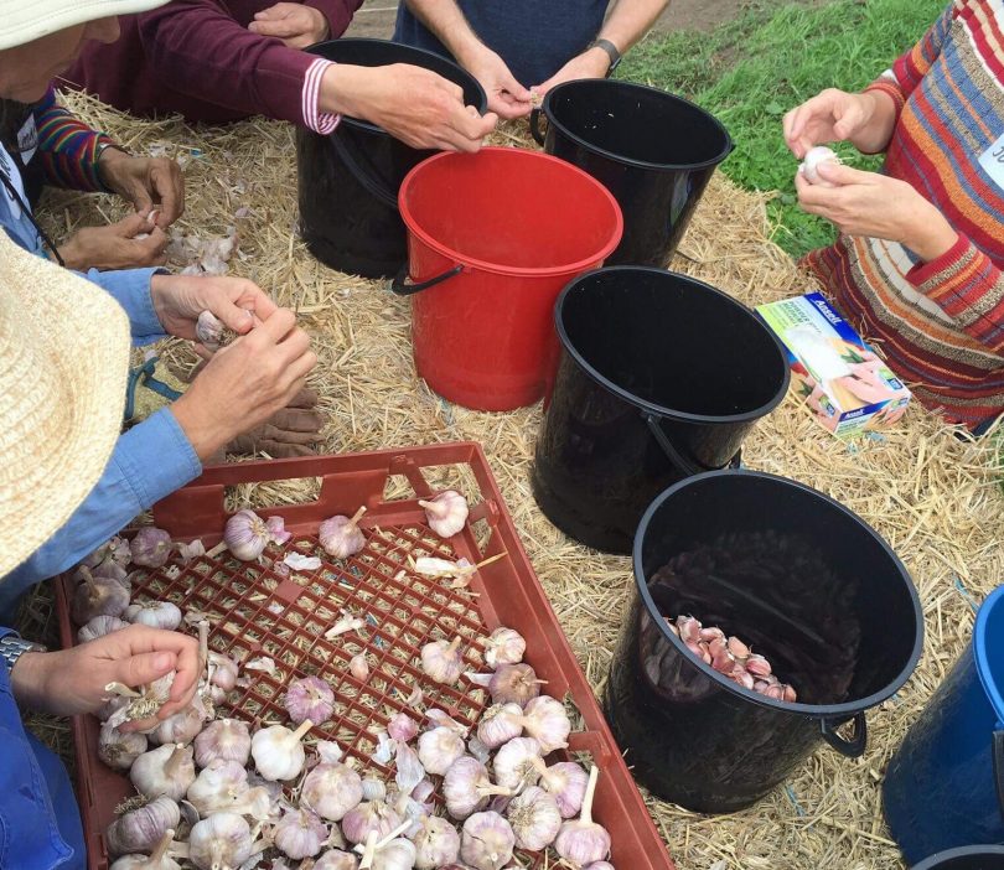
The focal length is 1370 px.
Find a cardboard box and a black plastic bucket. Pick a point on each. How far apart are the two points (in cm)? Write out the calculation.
Cardboard box: at (834, 367), depth ≈ 164.5 cm
Black plastic bucket: at (770, 607), depth ≈ 137.7 cm
Offset in the image plane ≈ 28.7 cm
Depth offset = 164.5 - 137.7 = 26.8 cm
Distance = sqrt(offset in the image plane^2 + depth offset^2) = sqrt(28.7^2 + 26.8^2) = 39.3 cm
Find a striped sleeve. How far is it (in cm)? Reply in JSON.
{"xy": [68, 148], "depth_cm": 165.3}
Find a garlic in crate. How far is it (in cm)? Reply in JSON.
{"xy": [141, 824], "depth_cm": 114.9}
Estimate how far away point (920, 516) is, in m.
1.586
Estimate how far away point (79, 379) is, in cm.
101.9
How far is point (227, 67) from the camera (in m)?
1.548
